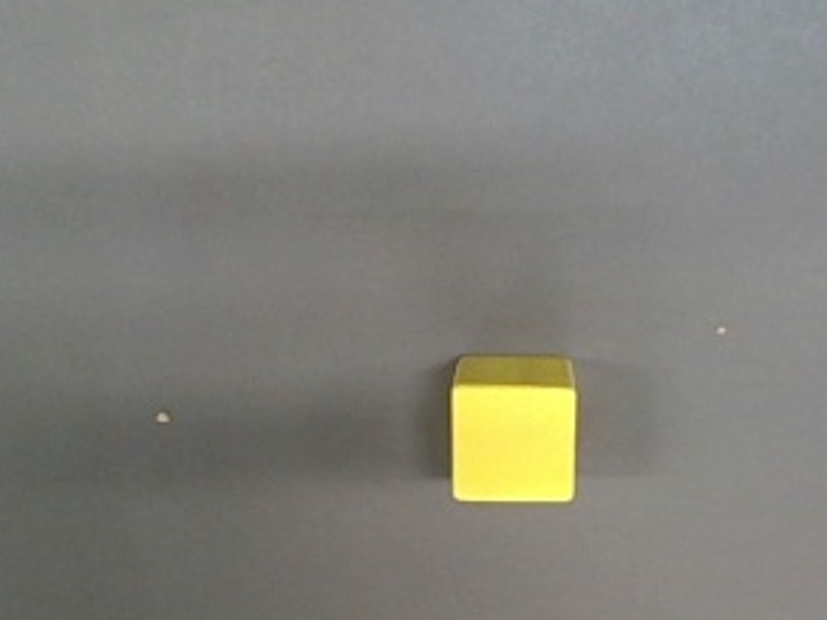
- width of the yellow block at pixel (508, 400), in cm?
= 4.9
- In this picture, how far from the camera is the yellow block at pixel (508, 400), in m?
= 0.436
